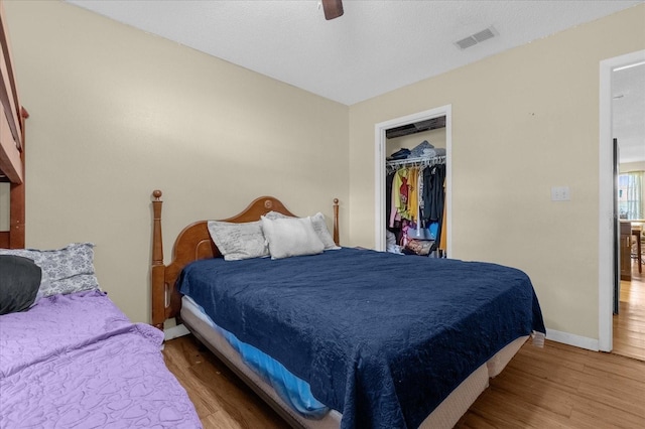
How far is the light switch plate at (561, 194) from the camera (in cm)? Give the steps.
Endpoints: (550, 193), (570, 193)
True span ~ 15.5 cm
Span in pixels = 570 - 550 = 20 px
Focal length ~ 310 px
Depth = focal length * true span / span in pixels = 310 * 15.5 / 20 = 240.2 cm
